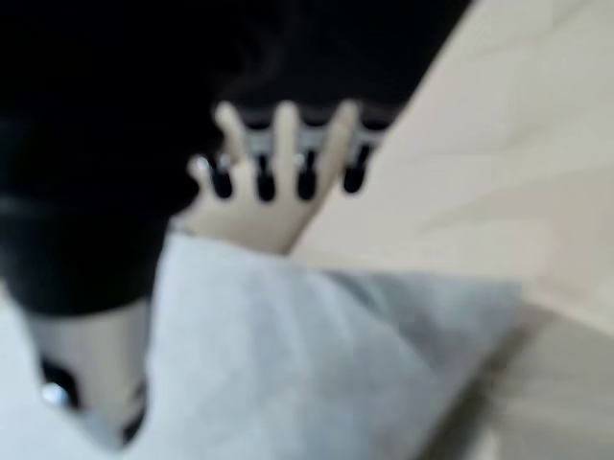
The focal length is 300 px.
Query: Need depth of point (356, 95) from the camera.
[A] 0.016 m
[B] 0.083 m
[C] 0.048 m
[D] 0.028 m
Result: [B] 0.083 m
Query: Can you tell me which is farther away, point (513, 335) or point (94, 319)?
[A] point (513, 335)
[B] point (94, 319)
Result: [A] point (513, 335)
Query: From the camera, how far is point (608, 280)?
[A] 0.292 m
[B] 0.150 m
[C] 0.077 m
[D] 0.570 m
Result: [B] 0.150 m
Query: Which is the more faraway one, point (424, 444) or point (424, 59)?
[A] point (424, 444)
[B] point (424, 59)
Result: [A] point (424, 444)
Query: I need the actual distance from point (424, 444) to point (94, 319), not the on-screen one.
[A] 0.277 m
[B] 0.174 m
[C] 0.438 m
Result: [B] 0.174 m
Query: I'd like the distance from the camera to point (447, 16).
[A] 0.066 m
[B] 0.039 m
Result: [A] 0.066 m
